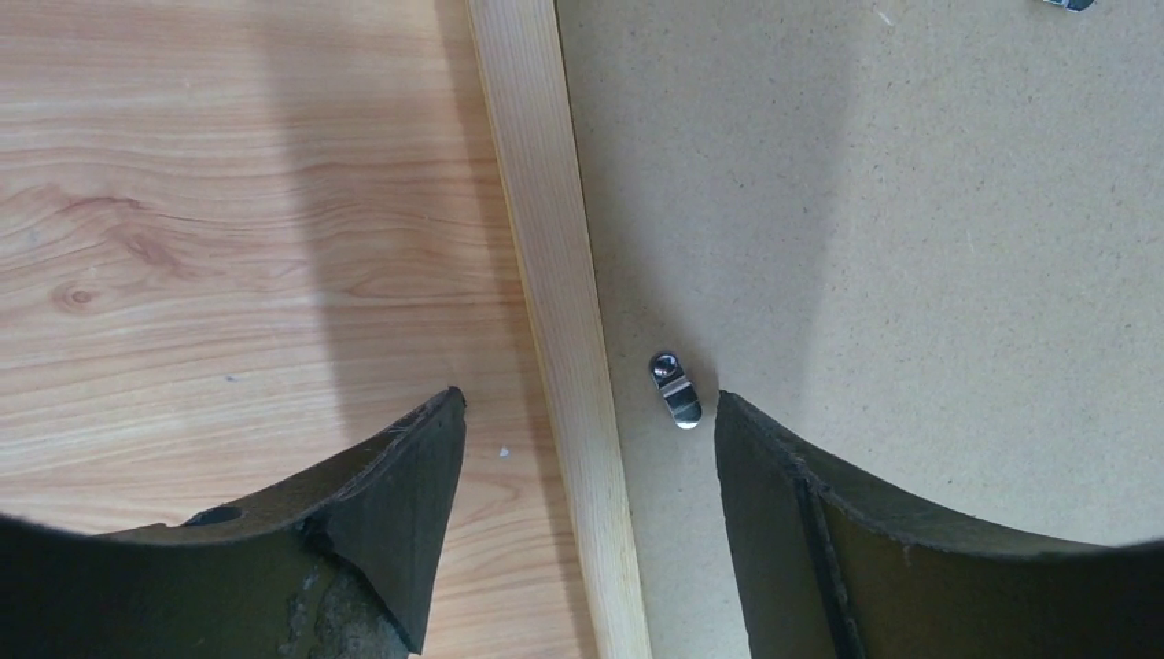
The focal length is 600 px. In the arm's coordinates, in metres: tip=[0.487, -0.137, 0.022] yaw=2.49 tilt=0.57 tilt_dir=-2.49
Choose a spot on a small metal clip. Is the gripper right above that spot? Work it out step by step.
Small metal clip: at (673, 383)
Going straight down, the gripper lands at: (587, 404)
Offset right in the image ~ 0.023 m
Offset up in the image ~ 0.003 m
Image right, in the arm's axes = (cos(yaw), sin(yaw)) = (cos(2.49), sin(2.49)) = (-0.795, 0.606)
Image up, in the arm's axes = (-sin(yaw), cos(yaw)) = (-0.606, -0.795)
Move = offset right * image right + offset up * image up = 0.023 * (-0.795, 0.606) + 0.003 * (-0.606, -0.795) = (-0.020, 0.012) m
Goal = tip + move = (0.487, -0.137) + (-0.020, 0.012) = (0.467, -0.125) m
Length of the move = sqrt((-0.020)**2 + 0.012**2) = 0.023 m
Lined up (within 0.02 m)? 0.023 >= 0.02, so no
